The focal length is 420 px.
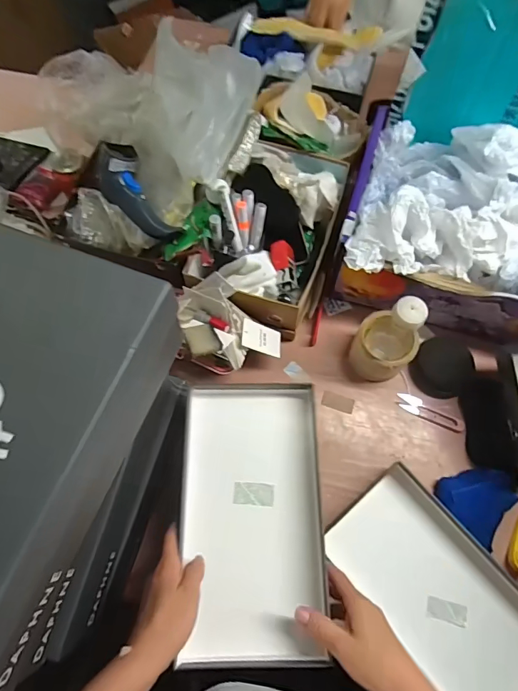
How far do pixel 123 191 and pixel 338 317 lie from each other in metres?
0.39

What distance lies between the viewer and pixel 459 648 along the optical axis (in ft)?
1.76

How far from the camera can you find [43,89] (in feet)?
2.41

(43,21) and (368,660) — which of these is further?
(43,21)

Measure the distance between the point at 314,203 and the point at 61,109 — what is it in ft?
1.62

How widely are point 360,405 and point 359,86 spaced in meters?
0.61

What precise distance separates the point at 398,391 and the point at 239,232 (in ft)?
1.17

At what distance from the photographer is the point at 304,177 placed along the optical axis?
2.249ft

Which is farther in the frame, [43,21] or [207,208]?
[43,21]

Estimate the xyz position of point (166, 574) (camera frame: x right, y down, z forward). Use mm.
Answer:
(-95, 234, 434)

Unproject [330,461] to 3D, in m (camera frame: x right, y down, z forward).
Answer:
(0.107, 0.173, 0.631)

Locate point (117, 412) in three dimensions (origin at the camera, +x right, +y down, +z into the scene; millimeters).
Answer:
(-102, 48, 307)

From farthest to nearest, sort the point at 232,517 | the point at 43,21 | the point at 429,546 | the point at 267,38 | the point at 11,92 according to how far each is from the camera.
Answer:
the point at 43,21 > the point at 11,92 > the point at 267,38 > the point at 429,546 > the point at 232,517

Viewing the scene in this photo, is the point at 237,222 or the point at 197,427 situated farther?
the point at 237,222

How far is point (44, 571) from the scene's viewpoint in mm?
280

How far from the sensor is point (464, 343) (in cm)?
66.1

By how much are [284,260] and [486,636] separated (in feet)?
1.86

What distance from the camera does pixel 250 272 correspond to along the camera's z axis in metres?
0.64

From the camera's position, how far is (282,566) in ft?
1.62

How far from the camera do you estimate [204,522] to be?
507 mm

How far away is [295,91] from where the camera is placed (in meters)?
0.74

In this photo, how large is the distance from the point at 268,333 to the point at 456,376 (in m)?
0.31

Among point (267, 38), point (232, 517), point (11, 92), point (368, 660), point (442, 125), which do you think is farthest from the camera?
point (11, 92)
